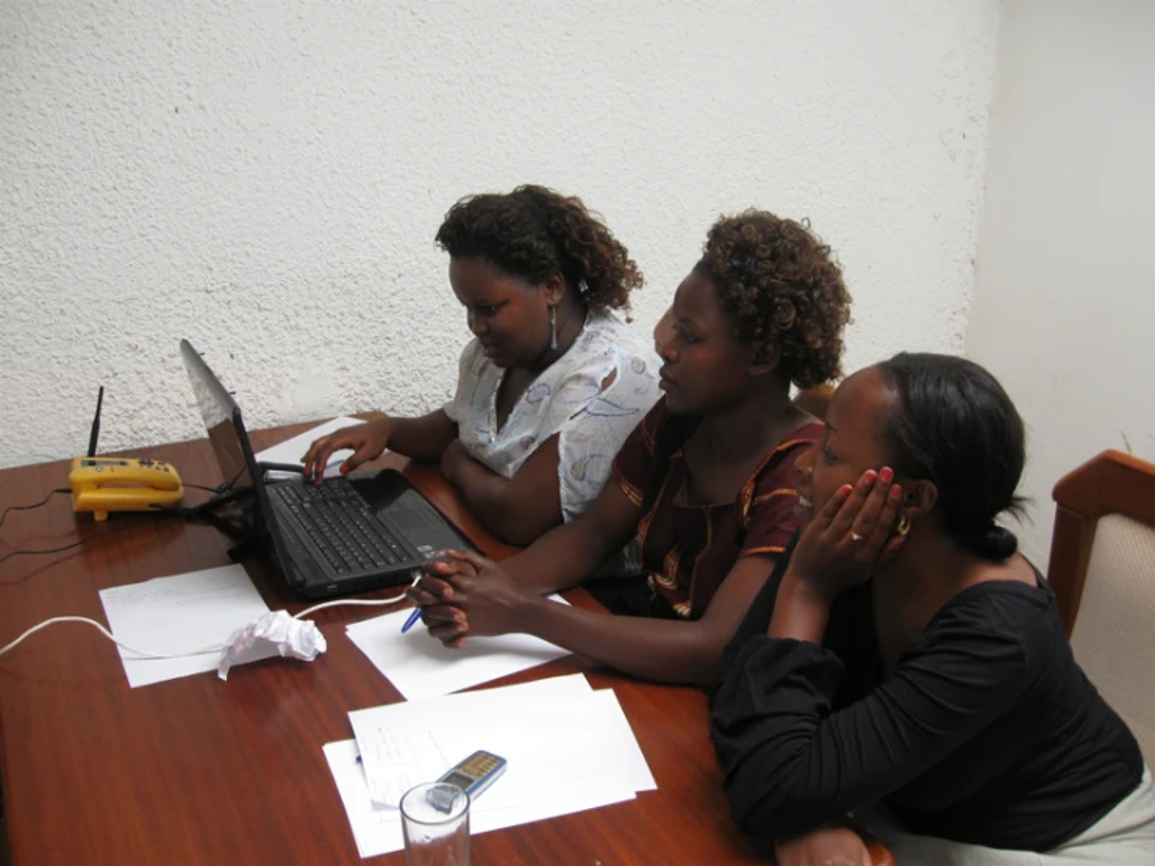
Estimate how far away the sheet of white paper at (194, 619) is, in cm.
121.8
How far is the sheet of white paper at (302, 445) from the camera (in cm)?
178.8
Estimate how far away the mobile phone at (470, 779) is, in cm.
88.9
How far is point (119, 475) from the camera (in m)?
1.52
